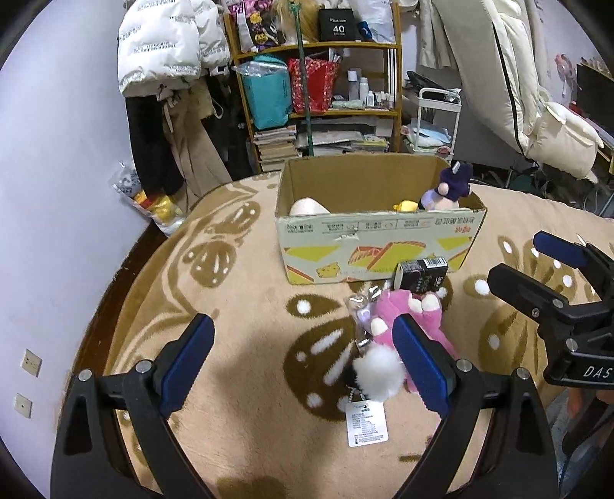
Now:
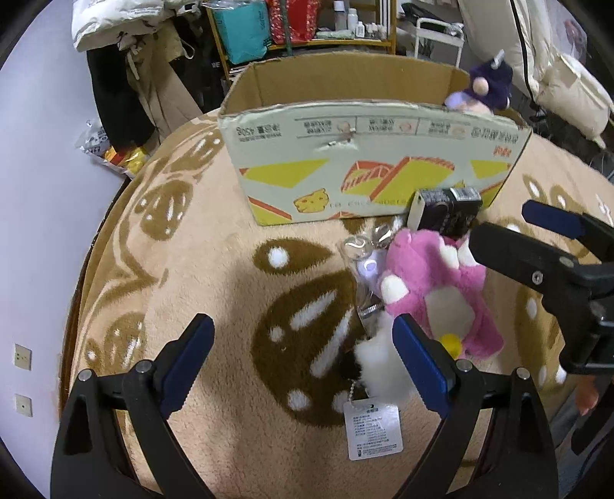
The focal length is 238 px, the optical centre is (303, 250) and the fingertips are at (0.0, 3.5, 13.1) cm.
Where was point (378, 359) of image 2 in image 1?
[368, 367]
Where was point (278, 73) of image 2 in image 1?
[306, 171]
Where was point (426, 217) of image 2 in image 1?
[405, 280]
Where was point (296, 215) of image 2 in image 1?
[317, 279]
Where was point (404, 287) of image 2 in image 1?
[385, 325]
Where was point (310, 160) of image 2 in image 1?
[329, 245]
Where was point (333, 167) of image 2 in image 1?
[343, 249]
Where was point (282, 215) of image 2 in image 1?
[307, 278]
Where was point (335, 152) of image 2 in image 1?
[345, 241]
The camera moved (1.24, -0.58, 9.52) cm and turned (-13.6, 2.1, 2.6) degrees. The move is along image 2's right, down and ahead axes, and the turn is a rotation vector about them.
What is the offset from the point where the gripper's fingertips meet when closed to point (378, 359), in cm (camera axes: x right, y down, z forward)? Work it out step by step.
In image 1: (368, 367)
Lens distortion: too large to triangulate
Depth ≈ 12.2 cm
Right of the camera ≈ 4.3 cm
Down from the camera ≈ 6.3 cm
From the fingertips = (right, down, depth) - fingertips = (4.3, 6.3, 12.2) - (0.0, 3.5, 13.1) = (4.3, 2.8, -0.9) cm
Between the fingers? no
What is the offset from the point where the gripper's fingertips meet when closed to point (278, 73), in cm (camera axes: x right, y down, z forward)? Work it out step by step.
In image 1: (306, 171)
Lens distortion: too large to triangulate
Depth ≈ 19.9 cm
Right of the camera ≈ -2.6 cm
Down from the camera ≈ -18.7 cm
From the fingertips = (right, down, depth) - fingertips = (-2.6, -18.7, 19.9) - (0.0, 3.5, 13.1) = (-2.6, -22.2, 6.8) cm
Between the fingers? no
